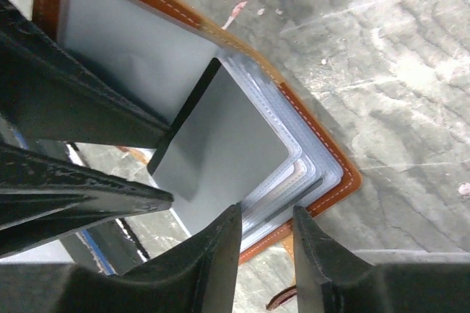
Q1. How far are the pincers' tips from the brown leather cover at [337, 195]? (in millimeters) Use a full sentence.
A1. The brown leather cover at [337, 195] lies roughly 34 millimeters from the fingertips.

